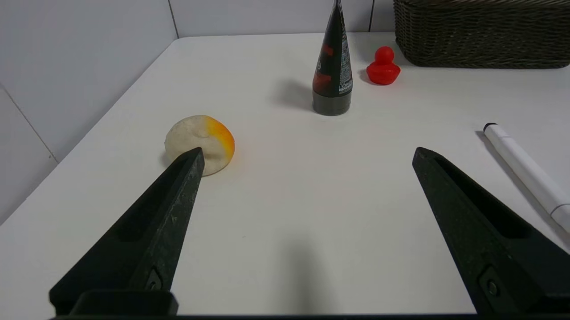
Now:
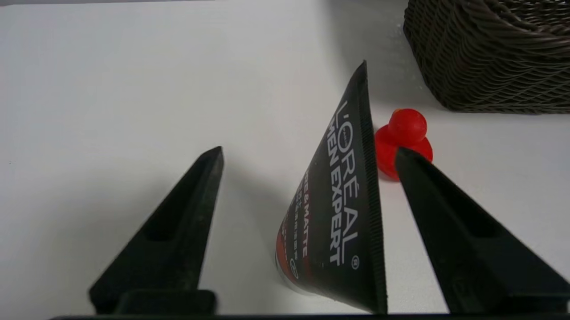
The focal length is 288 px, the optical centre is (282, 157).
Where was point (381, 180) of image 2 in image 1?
[371, 87]
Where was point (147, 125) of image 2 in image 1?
[249, 70]
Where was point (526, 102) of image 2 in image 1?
[460, 55]
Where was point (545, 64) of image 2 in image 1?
[447, 19]
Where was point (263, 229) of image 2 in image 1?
[305, 100]
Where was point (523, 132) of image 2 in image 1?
[465, 75]
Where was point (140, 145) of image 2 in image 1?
[245, 76]
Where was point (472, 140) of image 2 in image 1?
[430, 76]
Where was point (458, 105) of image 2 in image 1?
[421, 59]
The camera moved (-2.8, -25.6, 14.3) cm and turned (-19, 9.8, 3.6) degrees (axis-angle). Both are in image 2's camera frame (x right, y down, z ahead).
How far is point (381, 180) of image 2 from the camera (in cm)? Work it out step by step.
In image 1: (371, 87)
Lens distortion: small
Without the rotation = (371, 87) rotated by (19, -9.8, -3.6) degrees = (320, -27)
Parallax in y = -27 - 180 = -207 px
Pixels from centre = -27 - 157 = -184 px
Depth = (focal length * move down - pixels from centre * move ahead) / parallax = (288 * (-25.6) - (-184) * 14.3) / (-207) = (-7372.8 - (-2631.2)) / (-207) = -4741.6 / (-207) = 22.9 cm
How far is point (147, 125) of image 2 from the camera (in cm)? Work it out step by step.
In image 1: (249, 70)
Lens distortion: small
Without the rotation = (249, 70) rotated by (19, -9.8, -3.6) degrees = (176, -53)
Parallax in y = -53 - 125 = -178 px
Pixels from centre = -53 - 157 = -210 px
Depth = (focal length * move down - pixels from centre * move ahead) / parallax = (288 * (-25.6) - (-210) * 14.3) / (-178) = (-7372.8 - (-3003)) / (-178) = -4369.8 / (-178) = 24.5 cm
